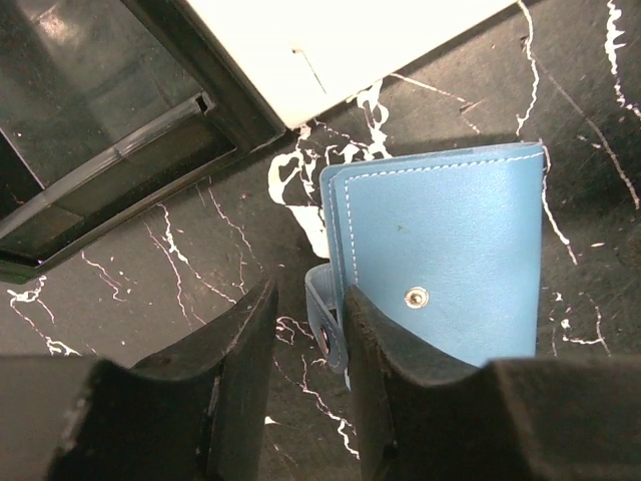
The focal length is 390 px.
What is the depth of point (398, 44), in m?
0.107
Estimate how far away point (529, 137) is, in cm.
14.5
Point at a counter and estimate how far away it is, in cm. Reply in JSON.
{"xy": [150, 291], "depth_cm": 18.1}
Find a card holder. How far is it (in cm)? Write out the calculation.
Location: (451, 251)
Edge pixels: (335, 272), (540, 249)
Apparent span = sqrt((540 - 335)**2 + (272 - 249)**2) = 206 px
Physical span ~ 7.5 cm
Distance from the camera = focal length * physical span / apparent span = 390 * 7.5 / 206 = 14.2 cm
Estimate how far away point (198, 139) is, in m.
0.118
